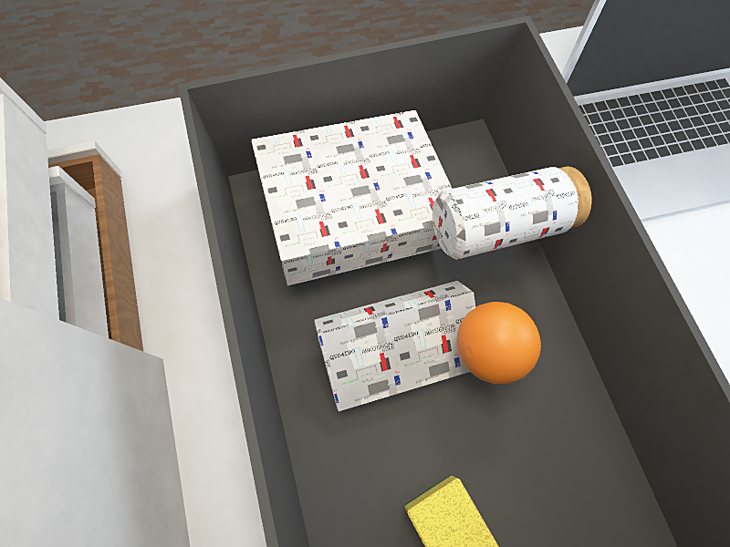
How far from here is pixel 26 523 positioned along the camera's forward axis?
254 mm

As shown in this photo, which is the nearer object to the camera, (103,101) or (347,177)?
(347,177)

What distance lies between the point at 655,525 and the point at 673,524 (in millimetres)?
18

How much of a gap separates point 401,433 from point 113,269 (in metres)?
0.379

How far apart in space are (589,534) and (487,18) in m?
1.964

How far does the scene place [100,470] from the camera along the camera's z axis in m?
0.342

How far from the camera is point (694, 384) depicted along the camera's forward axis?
401mm

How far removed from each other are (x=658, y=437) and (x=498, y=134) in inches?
16.67

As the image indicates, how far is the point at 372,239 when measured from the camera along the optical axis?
46.4 cm

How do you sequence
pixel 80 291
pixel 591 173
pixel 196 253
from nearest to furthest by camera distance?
pixel 80 291
pixel 591 173
pixel 196 253

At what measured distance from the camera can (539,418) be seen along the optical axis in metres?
0.521

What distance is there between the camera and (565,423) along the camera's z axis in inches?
20.48

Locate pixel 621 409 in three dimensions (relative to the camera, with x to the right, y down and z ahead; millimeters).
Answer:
(300, 160, 516)

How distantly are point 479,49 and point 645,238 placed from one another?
0.287 m

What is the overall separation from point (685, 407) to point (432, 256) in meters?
0.310

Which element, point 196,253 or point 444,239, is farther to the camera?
point 196,253

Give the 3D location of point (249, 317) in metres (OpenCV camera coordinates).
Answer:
(-0.123, 0.047, 0.470)

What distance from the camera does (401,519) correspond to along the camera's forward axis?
481mm

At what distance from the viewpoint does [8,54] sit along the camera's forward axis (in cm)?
171.2

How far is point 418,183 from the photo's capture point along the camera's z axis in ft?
1.639

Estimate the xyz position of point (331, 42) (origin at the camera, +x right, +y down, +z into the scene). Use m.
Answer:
(-0.135, -0.940, 1.792)

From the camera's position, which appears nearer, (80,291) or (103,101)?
(80,291)

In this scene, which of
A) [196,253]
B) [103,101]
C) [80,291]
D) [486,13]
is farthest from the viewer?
[486,13]
